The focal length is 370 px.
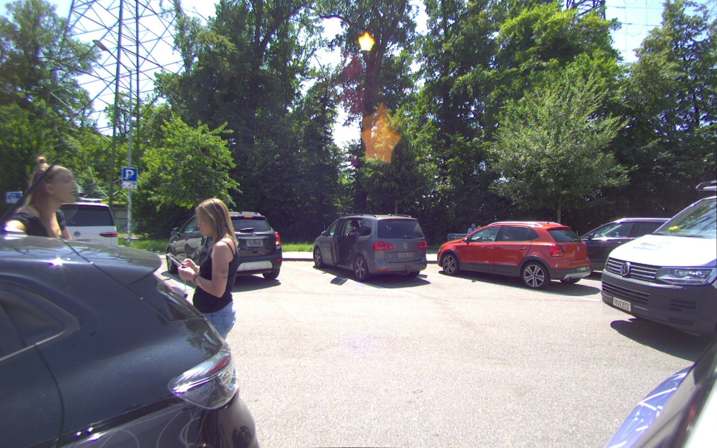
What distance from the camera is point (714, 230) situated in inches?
185

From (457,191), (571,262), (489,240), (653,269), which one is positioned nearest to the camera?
(653,269)

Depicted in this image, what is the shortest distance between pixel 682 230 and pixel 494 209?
18885mm

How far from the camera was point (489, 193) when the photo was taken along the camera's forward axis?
926 inches

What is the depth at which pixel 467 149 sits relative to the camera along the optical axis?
2554 cm

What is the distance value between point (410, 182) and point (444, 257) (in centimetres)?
799

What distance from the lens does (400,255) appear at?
350 inches

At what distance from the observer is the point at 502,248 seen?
29.5 feet

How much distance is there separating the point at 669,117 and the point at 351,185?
19160 millimetres

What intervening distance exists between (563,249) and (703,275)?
156 inches

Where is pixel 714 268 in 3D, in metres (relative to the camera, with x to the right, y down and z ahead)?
(3.99, 0.53, 4.10)

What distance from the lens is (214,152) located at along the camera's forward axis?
64.4 ft

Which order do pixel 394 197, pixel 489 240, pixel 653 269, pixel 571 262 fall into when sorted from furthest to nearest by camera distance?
1. pixel 394 197
2. pixel 489 240
3. pixel 571 262
4. pixel 653 269

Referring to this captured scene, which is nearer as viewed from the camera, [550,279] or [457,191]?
[550,279]

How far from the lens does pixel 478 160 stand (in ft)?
92.9

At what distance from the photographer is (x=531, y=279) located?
8.41 metres

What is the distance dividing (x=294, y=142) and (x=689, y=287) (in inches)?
1047

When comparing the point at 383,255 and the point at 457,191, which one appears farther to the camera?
the point at 457,191

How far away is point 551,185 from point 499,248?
1027cm

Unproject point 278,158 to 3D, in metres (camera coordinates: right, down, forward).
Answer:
(-5.70, -4.44, 28.10)

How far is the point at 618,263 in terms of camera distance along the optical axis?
5242 mm

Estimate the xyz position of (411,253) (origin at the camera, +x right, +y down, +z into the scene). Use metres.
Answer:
(1.41, 0.80, 9.05)

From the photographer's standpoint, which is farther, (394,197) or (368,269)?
(394,197)
